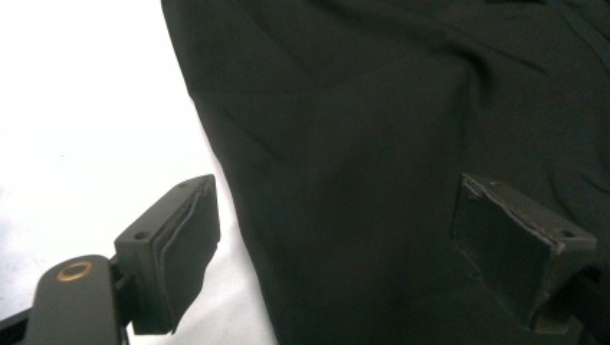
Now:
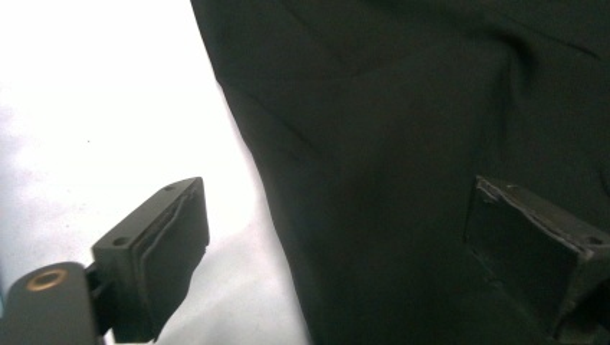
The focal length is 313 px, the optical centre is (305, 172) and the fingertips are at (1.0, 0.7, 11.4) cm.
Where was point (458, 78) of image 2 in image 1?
[420, 91]
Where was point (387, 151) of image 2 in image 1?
[353, 162]
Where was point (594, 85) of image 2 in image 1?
[544, 98]
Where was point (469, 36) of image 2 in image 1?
[431, 52]
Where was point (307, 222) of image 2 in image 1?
[274, 230]
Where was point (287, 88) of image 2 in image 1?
[257, 102]
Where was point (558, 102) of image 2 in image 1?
[512, 114]
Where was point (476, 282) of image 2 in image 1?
[443, 282]
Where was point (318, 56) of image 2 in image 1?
[288, 71]
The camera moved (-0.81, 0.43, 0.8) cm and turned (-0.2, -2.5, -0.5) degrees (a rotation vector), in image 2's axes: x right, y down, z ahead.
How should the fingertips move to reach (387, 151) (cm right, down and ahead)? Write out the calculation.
Same point in image 1: (353, 162)
Lens distortion: small
With the camera's turn undone = (353, 162) rotated by (0.2, 2.5, 0.5) degrees = (367, 161)
Parallax in x = 367 - 387 = -20 px
Pixels from centre = 367 - 305 = 62 px
Depth = (focal length * move right - pixels from centre * move ahead) / parallax = (313 * (-0.81) - 62 * 0.8) / (-20) = (-253.53 - 49.6) / (-20) = -303.13 / (-20) = 15.2 cm
Right of the camera = (x - centre x) * depth / focal length = (387 - 305) * 15.2 / 313 = 4.0 cm
Down from the camera = (y - centre y) * depth / focal length = (151 - 172) * 15.2 / 313 = -1.0 cm
From the fingertips = (right, down, depth) - fingertips = (4.0, -1.0, 15.2) - (1.0, 0.7, 11.4) = (3.0, -1.7, 3.8) cm
Between the fingers? no
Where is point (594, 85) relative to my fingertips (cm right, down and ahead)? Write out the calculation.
Same point in image 1: (544, 98)
Lens distortion: small
With the camera's turn undone = (544, 98) rotated by (0.2, 2.5, 0.5) degrees = (567, 96)
Parallax in x = 567 - 594 = -27 px
Pixels from centre = 567 - 305 = 262 px
Depth = (focal length * move right - pixels from centre * move ahead) / parallax = (313 * (-0.81) - 262 * 0.8) / (-27) = (-253.53 - 209.6) / (-27) = -463.13 / (-27) = 17.2 cm
Right of the camera ≈ 16.1 cm
Down from the camera ≈ -4.8 cm
From the fingertips = (right, down, depth) - fingertips = (16.1, -4.8, 17.2) - (1.0, 0.7, 11.4) = (15.1, -5.5, 5.8) cm
Between the fingers? no
